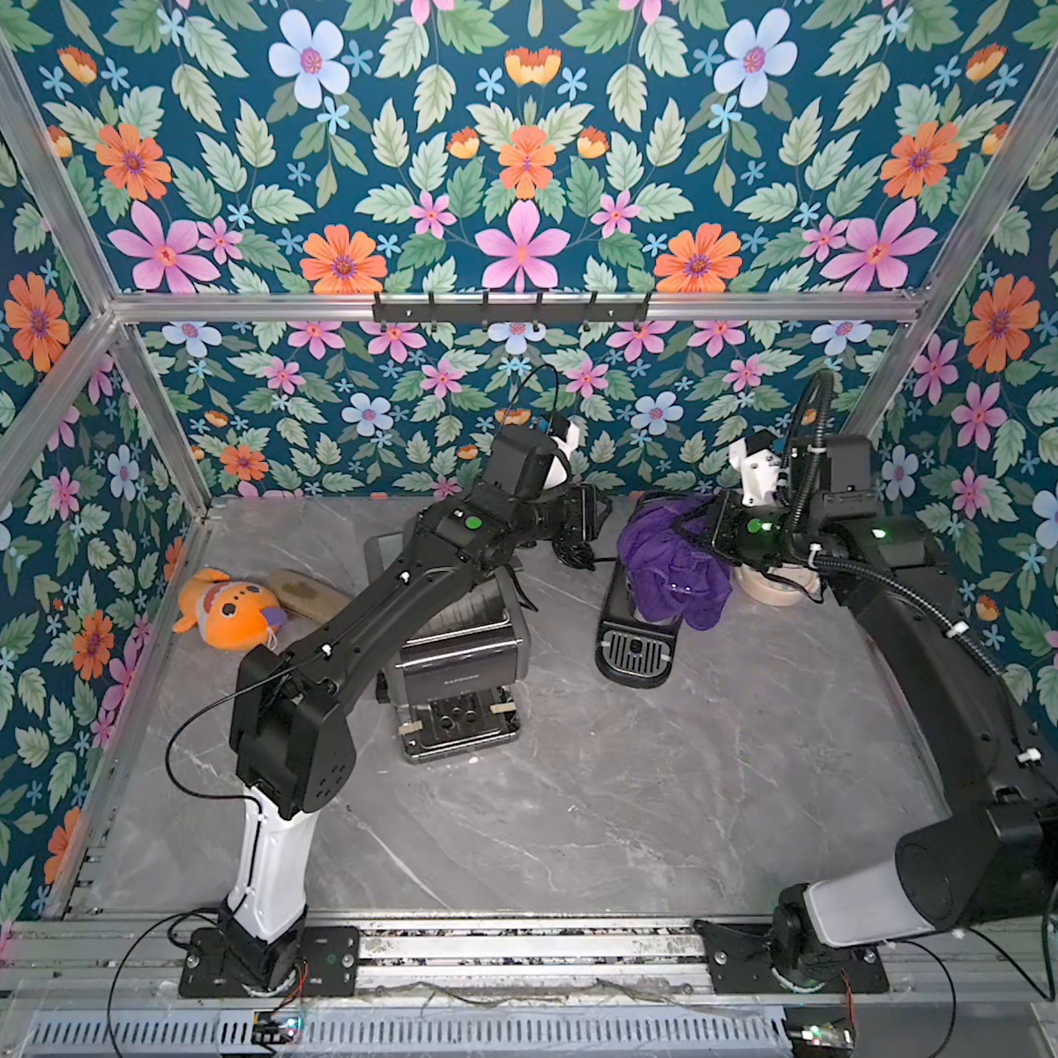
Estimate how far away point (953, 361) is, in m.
0.93
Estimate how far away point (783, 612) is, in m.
1.07
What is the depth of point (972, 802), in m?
0.43
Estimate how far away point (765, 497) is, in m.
0.69
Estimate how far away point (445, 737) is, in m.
0.89
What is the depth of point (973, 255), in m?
0.88
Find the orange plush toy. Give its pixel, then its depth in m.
(238, 615), 0.956 m
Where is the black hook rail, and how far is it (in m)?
(540, 311), 0.933 m
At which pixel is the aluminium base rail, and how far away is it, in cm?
(953, 988), 68.9 cm
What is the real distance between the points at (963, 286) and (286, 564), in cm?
111.8
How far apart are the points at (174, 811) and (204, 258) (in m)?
0.76
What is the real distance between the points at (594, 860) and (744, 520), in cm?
47.2
